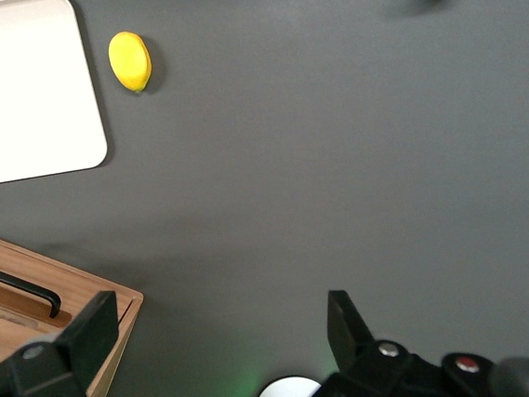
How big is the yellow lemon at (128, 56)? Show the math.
Physical size ≈ 8.4 cm
Edges: (121, 33), (140, 90)
Size in the image = √((140 - 121)² + (90 - 33)²) = 60 px
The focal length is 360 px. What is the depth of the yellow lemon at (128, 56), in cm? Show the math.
Distance from the camera = focal length × physical size / size in the image = 360 × 8.4 / 60 = 50.4 cm
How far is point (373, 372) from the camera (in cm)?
8.4
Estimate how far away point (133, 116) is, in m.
0.568
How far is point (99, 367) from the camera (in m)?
0.124
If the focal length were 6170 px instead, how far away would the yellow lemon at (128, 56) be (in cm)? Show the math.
Distance from the camera = focal length × physical size / size in the image = 6170 × 8.4 / 60 = 863.8 cm
